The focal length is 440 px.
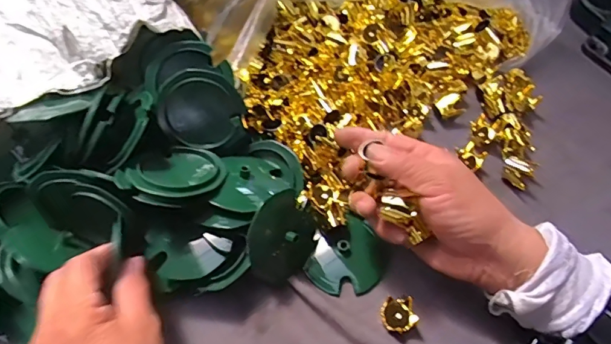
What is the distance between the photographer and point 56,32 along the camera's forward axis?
40.0 centimetres

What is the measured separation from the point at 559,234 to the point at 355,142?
158 mm

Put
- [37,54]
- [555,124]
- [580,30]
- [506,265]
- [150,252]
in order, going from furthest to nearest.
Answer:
1. [580,30]
2. [555,124]
3. [37,54]
4. [150,252]
5. [506,265]

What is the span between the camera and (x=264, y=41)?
46.9 centimetres

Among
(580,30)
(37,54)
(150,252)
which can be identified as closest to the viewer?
(150,252)

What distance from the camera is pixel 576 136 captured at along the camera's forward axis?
1.451 ft

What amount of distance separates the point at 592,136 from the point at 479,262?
23.1 centimetres

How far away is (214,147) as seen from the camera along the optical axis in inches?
15.45

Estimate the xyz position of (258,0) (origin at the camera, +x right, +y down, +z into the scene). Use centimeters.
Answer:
(-4.6, -16.9, 43.3)

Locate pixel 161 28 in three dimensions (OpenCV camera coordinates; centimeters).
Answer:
(-12.4, -12.4, 38.1)

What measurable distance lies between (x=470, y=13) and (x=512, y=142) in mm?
187

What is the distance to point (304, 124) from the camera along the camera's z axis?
1.431ft

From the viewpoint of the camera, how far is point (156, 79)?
393 mm

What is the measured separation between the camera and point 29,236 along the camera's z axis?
0.347 m

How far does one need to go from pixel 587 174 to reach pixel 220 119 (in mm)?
356

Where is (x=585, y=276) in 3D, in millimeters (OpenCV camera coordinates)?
(192, 72, 302)

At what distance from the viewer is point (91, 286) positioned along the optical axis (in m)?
0.279

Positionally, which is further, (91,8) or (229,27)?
(229,27)

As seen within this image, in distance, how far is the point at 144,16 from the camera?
37.3 centimetres

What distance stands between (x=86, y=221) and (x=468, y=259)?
0.318 meters

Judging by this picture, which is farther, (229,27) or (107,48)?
(229,27)

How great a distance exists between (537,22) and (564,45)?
58 mm

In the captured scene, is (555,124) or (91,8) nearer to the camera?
(91,8)
